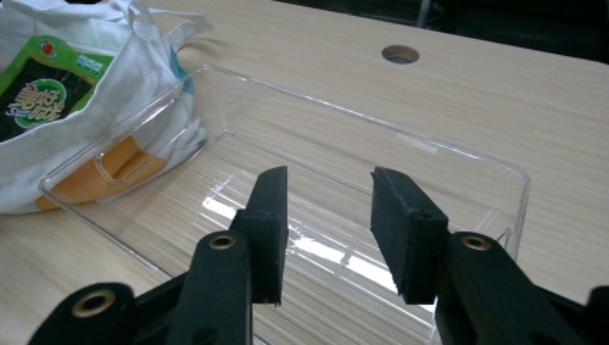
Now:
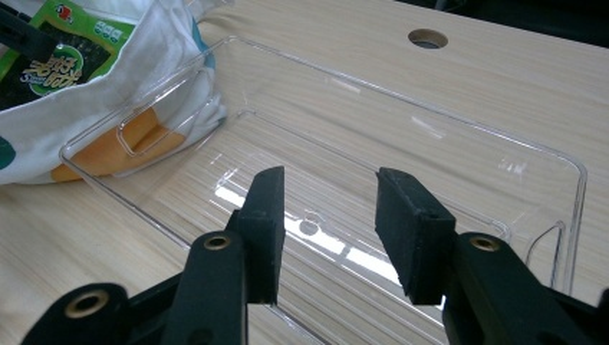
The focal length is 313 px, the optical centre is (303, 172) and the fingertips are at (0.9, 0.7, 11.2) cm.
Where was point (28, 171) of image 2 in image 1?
[12, 202]
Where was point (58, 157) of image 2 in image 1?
[38, 189]
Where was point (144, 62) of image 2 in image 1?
[120, 95]
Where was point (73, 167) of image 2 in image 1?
[52, 198]
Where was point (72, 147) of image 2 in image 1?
[52, 178]
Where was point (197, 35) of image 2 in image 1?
[175, 63]
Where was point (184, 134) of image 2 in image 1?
[165, 158]
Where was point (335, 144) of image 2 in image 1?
[310, 161]
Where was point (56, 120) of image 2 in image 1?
[36, 153]
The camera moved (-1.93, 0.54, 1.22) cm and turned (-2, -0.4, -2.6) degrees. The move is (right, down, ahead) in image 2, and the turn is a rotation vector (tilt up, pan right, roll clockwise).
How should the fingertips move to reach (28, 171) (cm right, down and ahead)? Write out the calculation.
In image 1: (12, 202)
Lens distortion: small, but the parallax is too slight for a reliable depth
Depth by eye ≈ 21.6 cm
Right of the camera ≈ -19.2 cm
Down from the camera ≈ 0.0 cm
Offset = (right, down, depth) - fingertips = (-19.2, 0.0, 21.6) - (0.9, 0.7, 11.2) = (-20.1, -0.7, 10.4) cm
Would closing now pinch that exact spot? no
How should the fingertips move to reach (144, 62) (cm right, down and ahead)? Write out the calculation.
In image 1: (120, 95)
Lens distortion: small
Corrected for the turn = (120, 95) rotated by (2, 0.4, 2.6) degrees = (125, 75)
Shift in x = 125 - 144 = -19 px
Pixels from centre = 125 - 303 = -178 px
Depth = (focal length * move right - pixels from centre * move ahead) / shift = (313 * (-1.93) - (-178) * 1.22) / (-19) = (-604.09 - (-217.16)) / (-19) = -386.93 / (-19) = 20.4 cm
Right of the camera = (x - centre x) * depth / focal length = (144 - 303) * 20.4 / 313 = -10.4 cm
Down from the camera = (y - centre y) * depth / focal length = (62 - 172) * 20.4 / 313 = -7.2 cm
Offset = (right, down, depth) - fingertips = (-10.4, -7.2, 20.4) - (0.9, 0.7, 11.2) = (-11.3, -7.9, 9.2) cm
Would closing now pinch that exact spot? no
